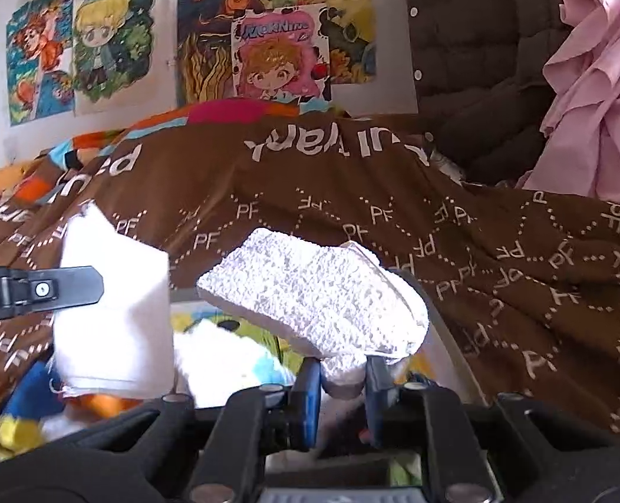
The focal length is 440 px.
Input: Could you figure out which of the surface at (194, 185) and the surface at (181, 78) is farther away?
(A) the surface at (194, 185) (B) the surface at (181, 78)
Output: (B) the surface at (181, 78)
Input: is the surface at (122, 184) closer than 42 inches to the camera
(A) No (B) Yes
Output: (B) Yes
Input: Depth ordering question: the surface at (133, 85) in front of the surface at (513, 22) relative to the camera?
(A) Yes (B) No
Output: (B) No
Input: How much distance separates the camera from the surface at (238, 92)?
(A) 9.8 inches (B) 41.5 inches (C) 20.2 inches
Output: (B) 41.5 inches
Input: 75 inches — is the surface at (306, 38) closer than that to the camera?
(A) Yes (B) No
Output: (A) Yes
